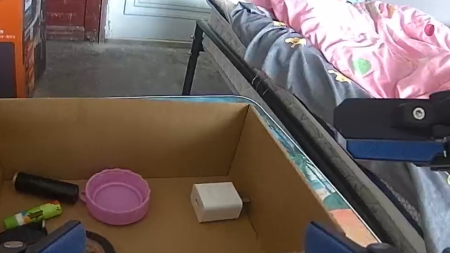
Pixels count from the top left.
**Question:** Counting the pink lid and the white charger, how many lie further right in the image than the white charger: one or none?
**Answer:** none

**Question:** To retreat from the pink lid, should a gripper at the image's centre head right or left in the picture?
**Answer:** right

